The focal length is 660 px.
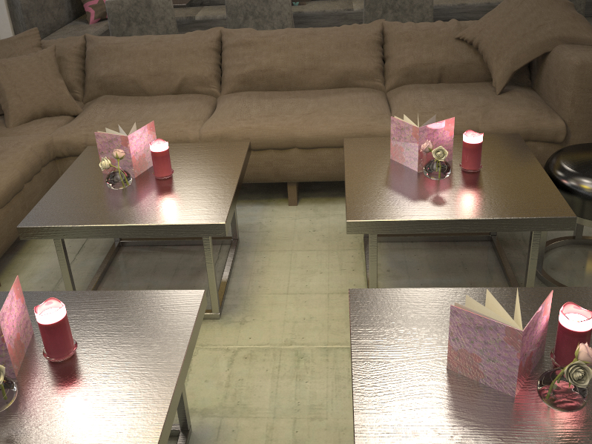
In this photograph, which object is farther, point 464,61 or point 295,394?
point 464,61

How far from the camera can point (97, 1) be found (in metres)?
4.52

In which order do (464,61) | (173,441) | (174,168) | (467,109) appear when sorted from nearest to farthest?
(173,441) → (174,168) → (467,109) → (464,61)

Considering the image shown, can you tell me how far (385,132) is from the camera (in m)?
2.70

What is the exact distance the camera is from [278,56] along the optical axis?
10.0 ft

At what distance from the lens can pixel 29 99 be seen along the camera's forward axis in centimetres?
289

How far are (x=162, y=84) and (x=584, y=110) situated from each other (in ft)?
6.17

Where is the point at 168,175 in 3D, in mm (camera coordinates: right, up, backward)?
(-443, 163, -2267)

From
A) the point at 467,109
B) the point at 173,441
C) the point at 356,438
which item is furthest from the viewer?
the point at 467,109

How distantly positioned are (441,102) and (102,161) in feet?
4.83

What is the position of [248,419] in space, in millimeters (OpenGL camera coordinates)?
(-132, -542, -1836)

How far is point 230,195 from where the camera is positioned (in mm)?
2130

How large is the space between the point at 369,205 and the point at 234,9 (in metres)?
2.08

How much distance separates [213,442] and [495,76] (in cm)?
198

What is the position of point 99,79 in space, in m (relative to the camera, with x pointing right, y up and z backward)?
(-0.95, 0.69, -3.13)

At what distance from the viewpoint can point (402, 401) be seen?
51.2 inches

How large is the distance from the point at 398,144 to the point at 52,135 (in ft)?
5.00

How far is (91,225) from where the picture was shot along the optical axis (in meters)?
2.00

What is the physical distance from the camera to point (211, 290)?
85.7 inches

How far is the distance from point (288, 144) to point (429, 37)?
886 mm

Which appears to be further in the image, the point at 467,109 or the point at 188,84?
the point at 188,84

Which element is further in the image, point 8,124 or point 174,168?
point 8,124

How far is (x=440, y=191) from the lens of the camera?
208 centimetres
